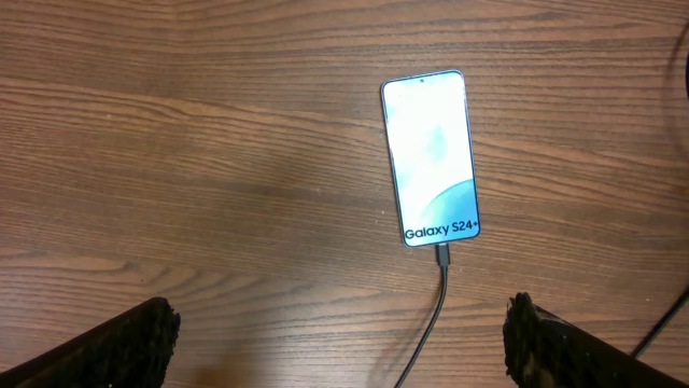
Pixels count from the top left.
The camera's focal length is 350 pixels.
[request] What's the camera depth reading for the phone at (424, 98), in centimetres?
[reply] roughly 31.8 cm
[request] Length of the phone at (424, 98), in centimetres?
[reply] roughly 15.6 cm
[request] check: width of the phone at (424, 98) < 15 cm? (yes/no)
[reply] yes
